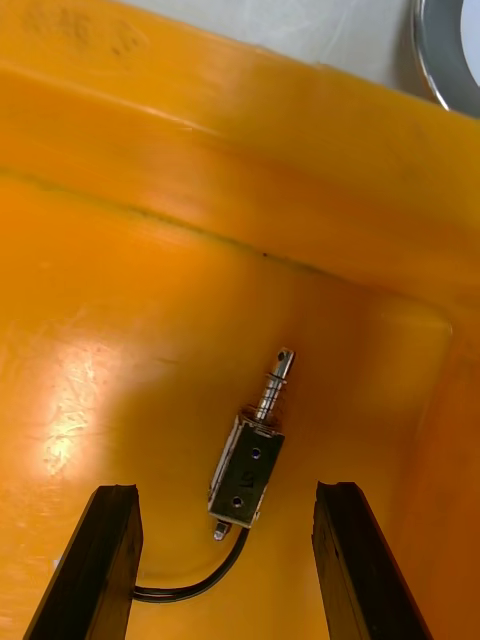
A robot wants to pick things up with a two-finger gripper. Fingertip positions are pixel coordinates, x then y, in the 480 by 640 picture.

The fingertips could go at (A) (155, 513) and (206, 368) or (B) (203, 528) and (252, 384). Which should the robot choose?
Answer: B

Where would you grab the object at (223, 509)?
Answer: [[194, 422], [305, 460]]

